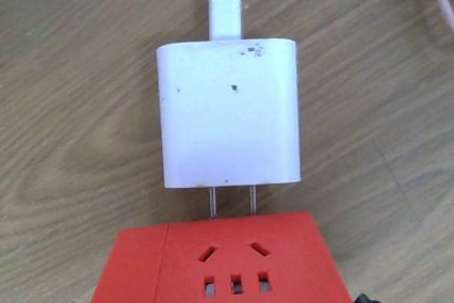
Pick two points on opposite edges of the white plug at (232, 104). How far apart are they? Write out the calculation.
True size ≈ 4.1 cm
Endpoints: (160, 108), (297, 101)
Size in the image = sqrt((297 - 160)^2 + (108 - 101)^2) = 137 px
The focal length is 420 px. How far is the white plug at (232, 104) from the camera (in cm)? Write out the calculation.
Distance from the camera = focal length * true size / size in the image = 420 * 4.1 / 137 = 12.6 cm
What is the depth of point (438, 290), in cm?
15.1
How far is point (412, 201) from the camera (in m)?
0.15
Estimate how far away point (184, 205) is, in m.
0.15
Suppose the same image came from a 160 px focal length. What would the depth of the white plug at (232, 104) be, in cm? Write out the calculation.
Distance from the camera = focal length * true size / size in the image = 160 * 4.1 / 137 = 4.8 cm
